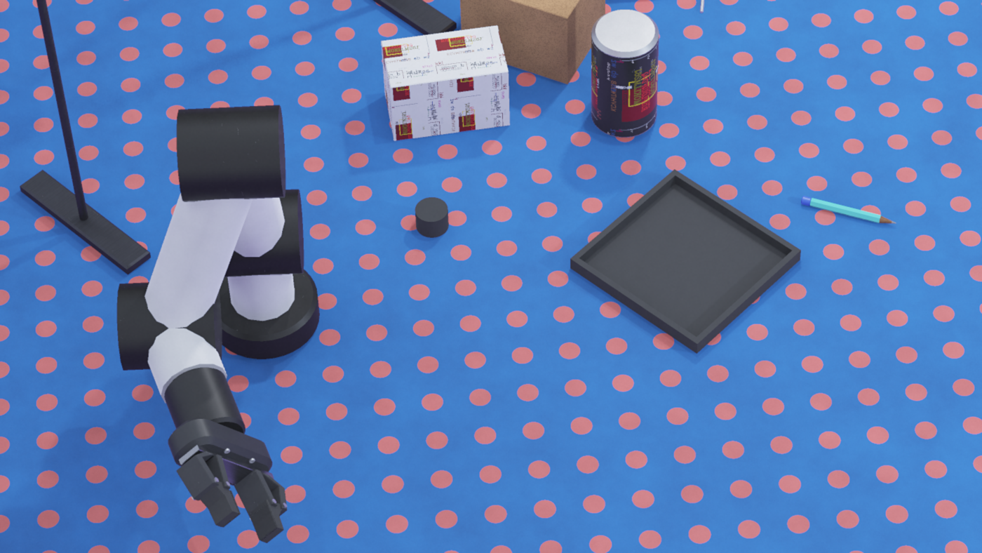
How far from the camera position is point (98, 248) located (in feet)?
9.351

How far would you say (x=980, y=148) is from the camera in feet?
9.573

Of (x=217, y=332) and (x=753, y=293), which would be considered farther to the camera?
(x=753, y=293)

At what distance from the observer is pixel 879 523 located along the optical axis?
2628 millimetres

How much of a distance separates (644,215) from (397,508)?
0.418 metres

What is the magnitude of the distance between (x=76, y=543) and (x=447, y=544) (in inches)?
13.11

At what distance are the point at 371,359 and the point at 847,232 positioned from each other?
1.585 feet

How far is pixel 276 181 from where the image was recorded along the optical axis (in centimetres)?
245.1

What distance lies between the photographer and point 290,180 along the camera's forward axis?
2.912 m

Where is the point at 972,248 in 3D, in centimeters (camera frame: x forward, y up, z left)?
(283.4, 2.7, -46.5)

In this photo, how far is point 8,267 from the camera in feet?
9.343

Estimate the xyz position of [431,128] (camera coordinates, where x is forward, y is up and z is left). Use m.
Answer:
(2.937, 0.149, 0.059)

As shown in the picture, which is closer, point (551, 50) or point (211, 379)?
point (211, 379)

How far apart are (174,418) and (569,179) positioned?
21.52 inches

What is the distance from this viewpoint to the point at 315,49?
3.029m

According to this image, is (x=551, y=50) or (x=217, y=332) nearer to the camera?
(x=217, y=332)

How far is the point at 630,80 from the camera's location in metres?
2.871
